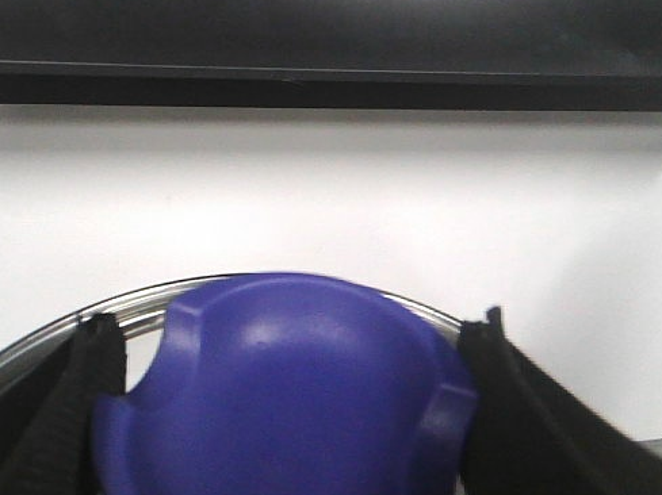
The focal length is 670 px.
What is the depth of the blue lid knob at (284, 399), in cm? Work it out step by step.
Real size ≈ 5.7 cm
Endpoints: (100, 399), (474, 399)
Size in the image = 474 − 100 = 374 px
Depth = focal length × real size ÷ size in the image = 670 × 5.7 ÷ 374 = 10.2 cm
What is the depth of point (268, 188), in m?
0.437
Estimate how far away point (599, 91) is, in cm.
39.5
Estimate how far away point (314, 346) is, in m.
0.114
